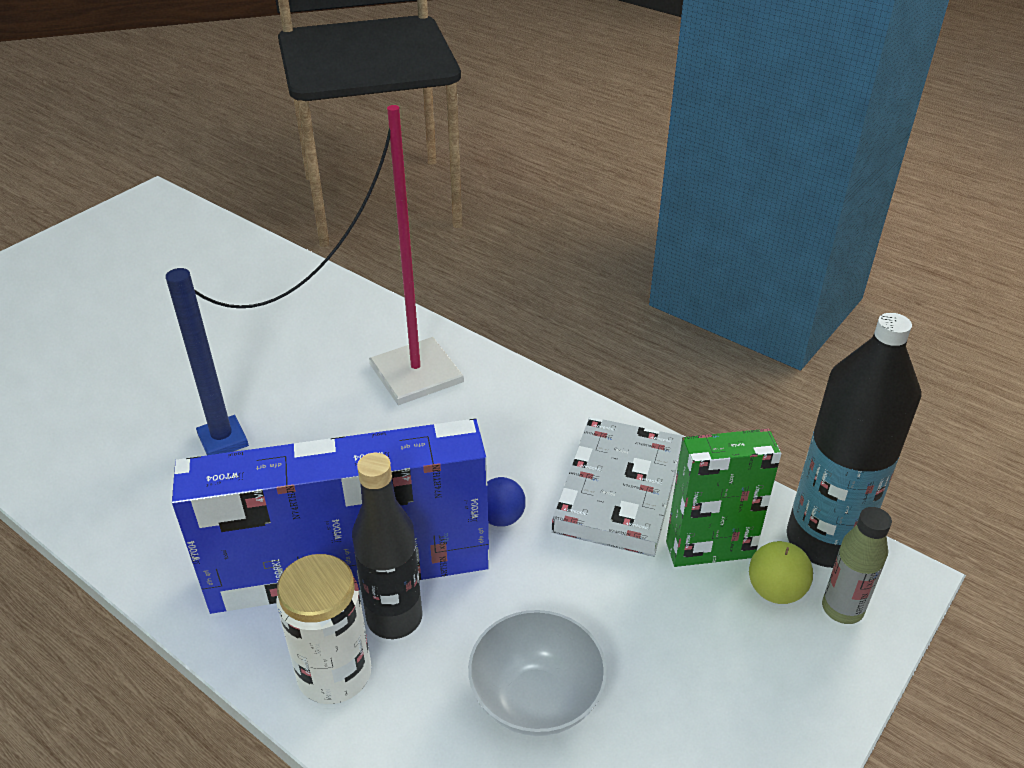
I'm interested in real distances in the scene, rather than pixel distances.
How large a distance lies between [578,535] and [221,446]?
456 mm

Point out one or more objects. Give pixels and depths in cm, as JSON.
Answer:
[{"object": "ball", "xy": [504, 501], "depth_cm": 110.2}, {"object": "bottle", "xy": [385, 554], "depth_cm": 93.4}]

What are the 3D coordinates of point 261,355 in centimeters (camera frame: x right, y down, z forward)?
(-35.0, -4.0, 137.3)

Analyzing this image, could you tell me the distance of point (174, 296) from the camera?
3.546 feet

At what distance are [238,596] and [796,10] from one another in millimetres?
1506

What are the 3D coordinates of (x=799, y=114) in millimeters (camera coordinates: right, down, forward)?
(580, -544, 1984)

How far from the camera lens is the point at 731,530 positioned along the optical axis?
1.06 meters

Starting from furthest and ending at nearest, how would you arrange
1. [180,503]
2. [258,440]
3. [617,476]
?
1. [258,440]
2. [617,476]
3. [180,503]

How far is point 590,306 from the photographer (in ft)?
8.29

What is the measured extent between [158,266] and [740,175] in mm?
1246

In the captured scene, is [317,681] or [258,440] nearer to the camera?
[317,681]

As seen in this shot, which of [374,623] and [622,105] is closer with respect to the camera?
[374,623]

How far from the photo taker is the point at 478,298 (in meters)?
2.55

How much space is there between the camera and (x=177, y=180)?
3.01 metres

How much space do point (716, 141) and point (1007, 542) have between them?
39.99 inches

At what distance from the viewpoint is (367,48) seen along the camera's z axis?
2622 mm

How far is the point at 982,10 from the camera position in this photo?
4036 mm

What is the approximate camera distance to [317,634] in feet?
2.90
